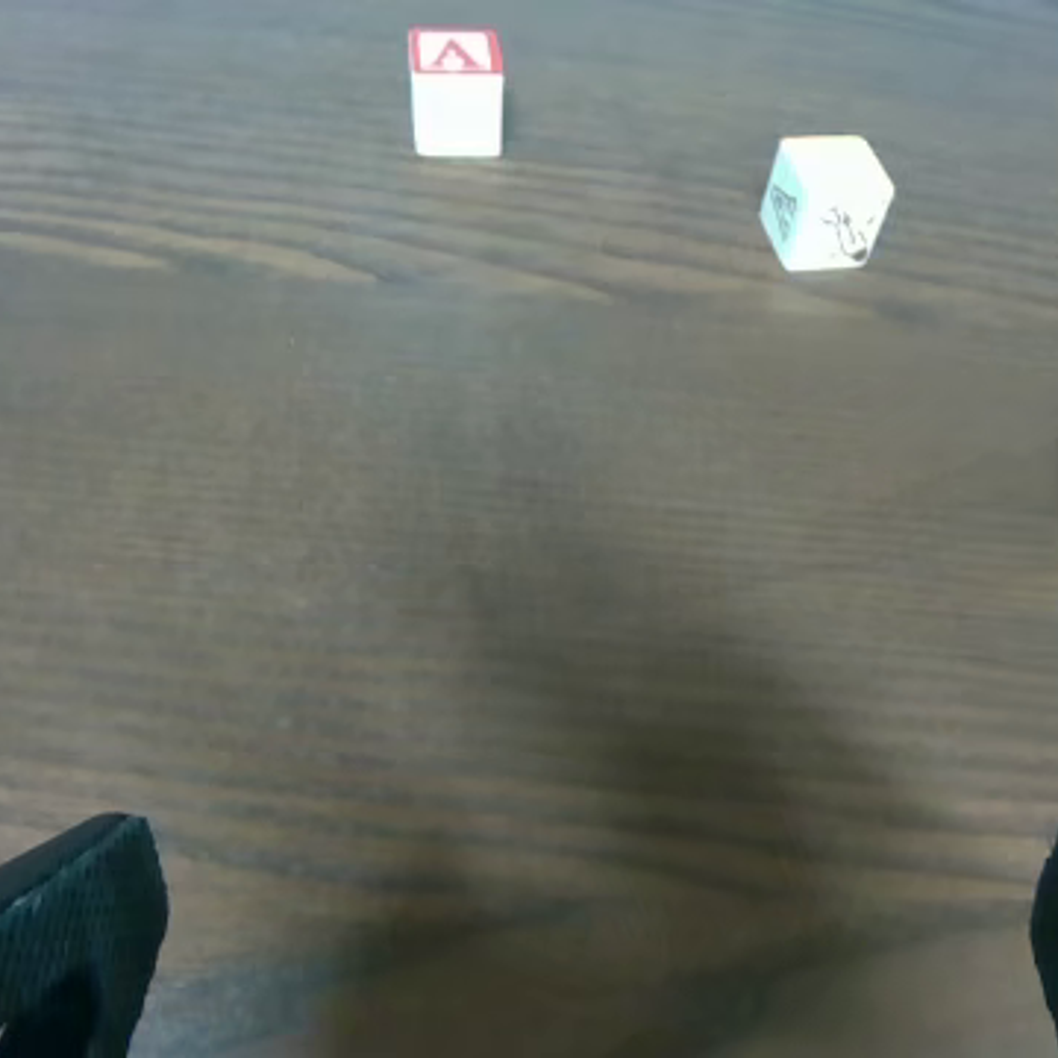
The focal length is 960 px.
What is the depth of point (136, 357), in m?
0.265
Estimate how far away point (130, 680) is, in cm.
21.1
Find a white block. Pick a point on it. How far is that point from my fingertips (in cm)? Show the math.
Where the fingertips would meet: pixel (582, 869), depth ≈ 9.5 cm
White block: pixel (456, 63), depth ≈ 31.1 cm
Ahead = object depth − fingertip depth = 31.1 − 9.5 = 21.6 cm
Right of the fingertips ≈ -4.3 cm
Down from the fingertips ≈ -18.7 cm
Total distance = √(ahead² + right² + down²) = √(21.6² + (-4.3)² + (-18.7)²) = 28.9 cm
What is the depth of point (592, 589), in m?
0.237
